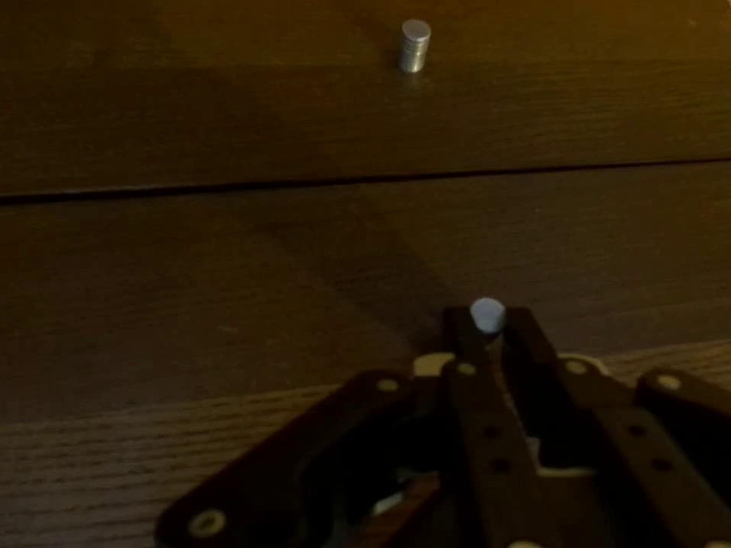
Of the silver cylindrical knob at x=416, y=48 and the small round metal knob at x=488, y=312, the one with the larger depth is the silver cylindrical knob.
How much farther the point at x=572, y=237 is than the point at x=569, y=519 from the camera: 0.11m.
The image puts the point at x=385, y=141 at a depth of 0.21m.
